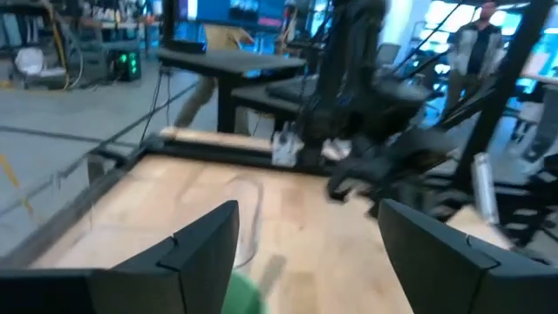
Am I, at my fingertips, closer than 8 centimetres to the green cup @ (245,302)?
No
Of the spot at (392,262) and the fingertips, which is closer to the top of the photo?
The fingertips
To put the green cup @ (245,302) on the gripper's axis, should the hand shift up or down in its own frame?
Down
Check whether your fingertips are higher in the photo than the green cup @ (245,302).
Yes
